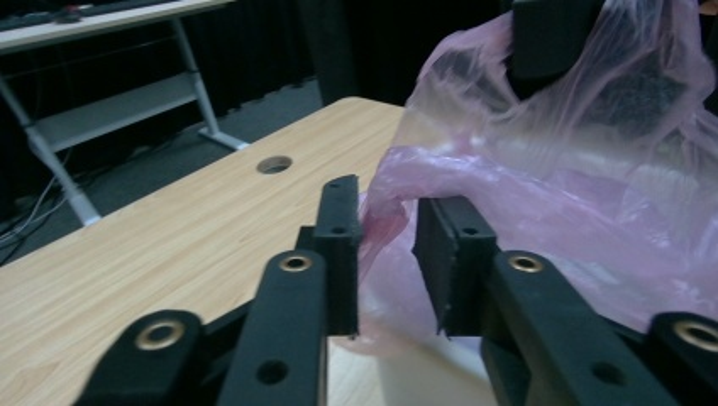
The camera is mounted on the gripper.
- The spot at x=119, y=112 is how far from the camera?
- 1.777 metres.
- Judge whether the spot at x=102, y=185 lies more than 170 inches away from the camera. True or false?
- False.
